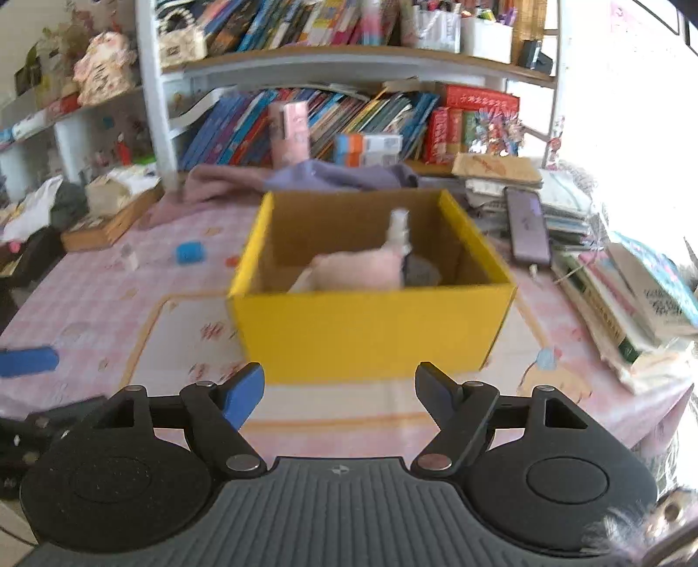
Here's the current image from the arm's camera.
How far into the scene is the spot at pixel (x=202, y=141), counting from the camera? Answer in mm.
719 mm

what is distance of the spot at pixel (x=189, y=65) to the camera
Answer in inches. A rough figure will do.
21 in

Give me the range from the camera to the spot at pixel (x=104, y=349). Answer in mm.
348 mm

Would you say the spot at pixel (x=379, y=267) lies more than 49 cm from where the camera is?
No

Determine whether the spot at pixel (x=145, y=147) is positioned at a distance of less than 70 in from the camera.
Yes

